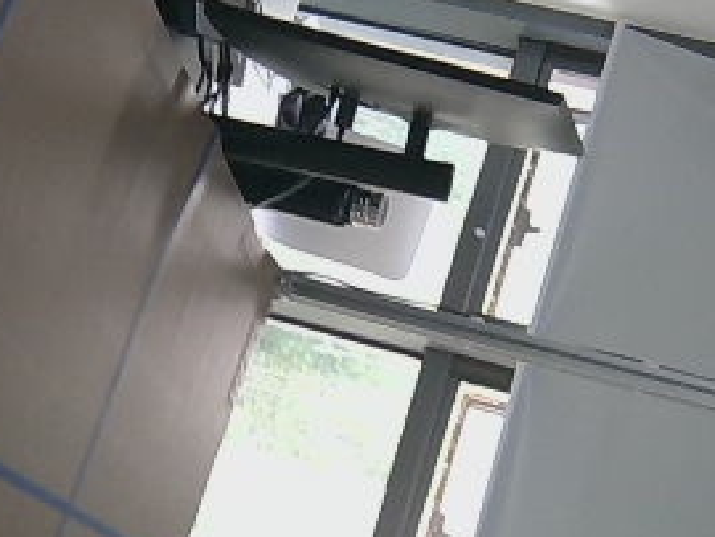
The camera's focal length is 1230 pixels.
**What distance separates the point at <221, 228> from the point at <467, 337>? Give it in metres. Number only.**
0.37

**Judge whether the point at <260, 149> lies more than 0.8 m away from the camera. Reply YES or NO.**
YES

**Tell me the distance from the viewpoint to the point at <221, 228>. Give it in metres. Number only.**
1.33

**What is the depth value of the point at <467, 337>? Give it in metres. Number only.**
1.53

